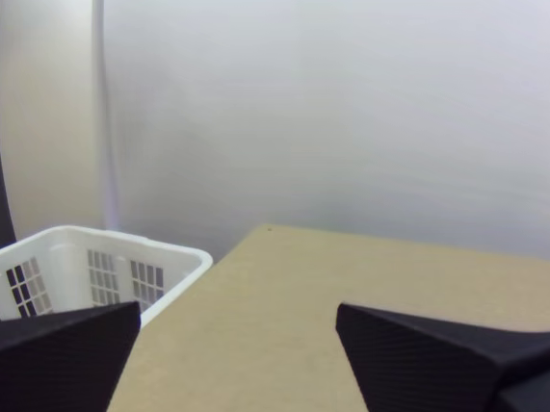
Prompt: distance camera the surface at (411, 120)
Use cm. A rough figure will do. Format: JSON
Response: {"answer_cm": 55}

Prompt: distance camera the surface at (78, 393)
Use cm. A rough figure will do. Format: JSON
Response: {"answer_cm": 6}

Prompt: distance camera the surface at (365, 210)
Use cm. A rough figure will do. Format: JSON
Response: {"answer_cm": 62}

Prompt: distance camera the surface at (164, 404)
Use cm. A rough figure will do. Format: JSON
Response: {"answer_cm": 21}

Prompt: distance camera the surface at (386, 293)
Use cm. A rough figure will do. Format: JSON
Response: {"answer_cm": 38}

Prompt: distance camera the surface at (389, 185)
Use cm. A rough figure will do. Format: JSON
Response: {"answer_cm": 59}

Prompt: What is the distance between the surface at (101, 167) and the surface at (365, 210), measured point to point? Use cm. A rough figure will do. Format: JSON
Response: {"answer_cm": 62}

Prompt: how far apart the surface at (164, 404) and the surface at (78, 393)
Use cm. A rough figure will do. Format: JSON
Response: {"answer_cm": 19}

